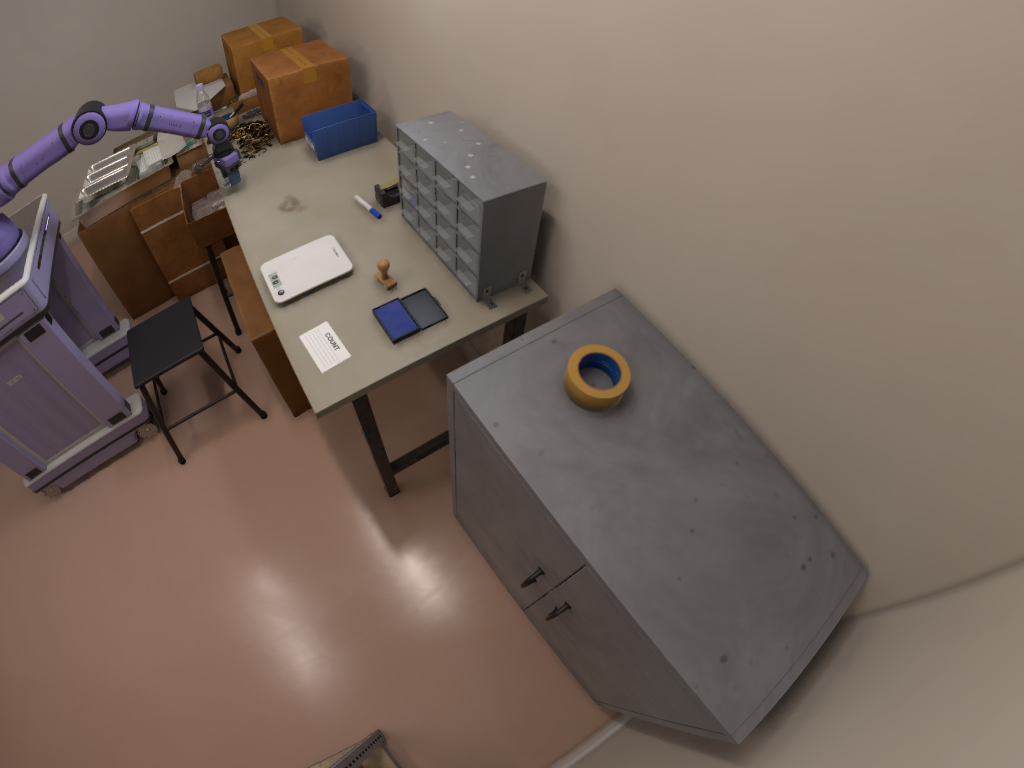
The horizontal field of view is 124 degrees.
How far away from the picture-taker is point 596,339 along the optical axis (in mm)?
906

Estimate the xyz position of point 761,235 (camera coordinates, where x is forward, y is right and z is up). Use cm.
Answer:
(63.3, 38.1, 22.7)

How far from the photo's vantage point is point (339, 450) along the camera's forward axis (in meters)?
1.673

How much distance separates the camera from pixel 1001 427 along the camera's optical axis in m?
0.391

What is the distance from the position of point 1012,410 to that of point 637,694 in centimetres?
85.4

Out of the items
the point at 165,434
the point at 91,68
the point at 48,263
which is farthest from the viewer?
the point at 91,68

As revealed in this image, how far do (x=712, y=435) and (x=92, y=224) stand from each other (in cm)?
239.9

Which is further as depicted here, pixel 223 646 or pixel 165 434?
pixel 165 434

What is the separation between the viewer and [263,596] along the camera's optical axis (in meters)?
1.350

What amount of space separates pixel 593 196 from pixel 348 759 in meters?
1.341

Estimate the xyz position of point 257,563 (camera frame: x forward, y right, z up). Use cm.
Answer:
(140.7, -88.5, -62.4)

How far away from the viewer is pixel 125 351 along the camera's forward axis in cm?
167.2

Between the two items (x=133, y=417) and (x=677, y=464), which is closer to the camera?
(x=677, y=464)

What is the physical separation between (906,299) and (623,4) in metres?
0.623

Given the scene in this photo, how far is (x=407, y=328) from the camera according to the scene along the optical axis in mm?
1047

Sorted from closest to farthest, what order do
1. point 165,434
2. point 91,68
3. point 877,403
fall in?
point 877,403, point 165,434, point 91,68

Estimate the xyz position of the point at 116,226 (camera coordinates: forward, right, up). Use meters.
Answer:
(1.501, -1.743, 0.694)

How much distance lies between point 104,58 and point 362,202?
2345mm

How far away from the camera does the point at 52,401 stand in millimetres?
1121

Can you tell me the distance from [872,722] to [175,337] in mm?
2020

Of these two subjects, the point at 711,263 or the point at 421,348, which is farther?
the point at 421,348

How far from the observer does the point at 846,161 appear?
458 mm

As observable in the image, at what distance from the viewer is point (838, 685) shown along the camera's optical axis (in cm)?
58.6
